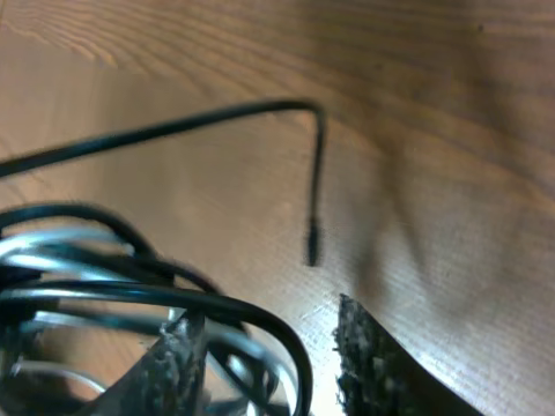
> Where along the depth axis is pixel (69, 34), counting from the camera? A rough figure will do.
~50cm.
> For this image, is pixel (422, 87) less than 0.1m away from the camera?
Nope.
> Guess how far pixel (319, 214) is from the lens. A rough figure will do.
~25cm.
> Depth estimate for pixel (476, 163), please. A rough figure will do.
~20cm.
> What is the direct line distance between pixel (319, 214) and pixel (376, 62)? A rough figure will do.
~10cm.
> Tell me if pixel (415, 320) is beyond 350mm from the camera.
Nope.
